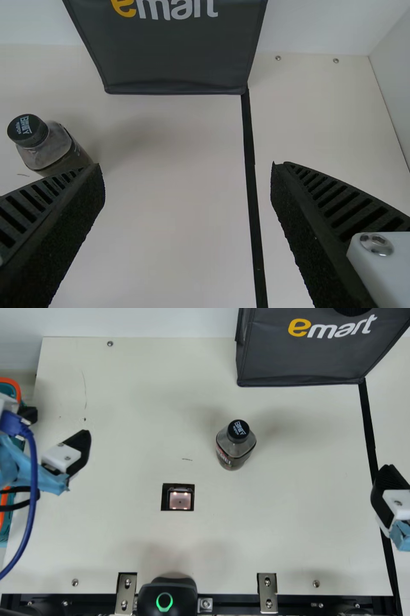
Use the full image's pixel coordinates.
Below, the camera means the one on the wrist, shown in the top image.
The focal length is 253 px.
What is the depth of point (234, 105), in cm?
52.6
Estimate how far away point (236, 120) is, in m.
0.511
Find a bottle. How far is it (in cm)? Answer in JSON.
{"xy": [55, 151], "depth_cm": 32.9}
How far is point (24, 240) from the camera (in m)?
0.068
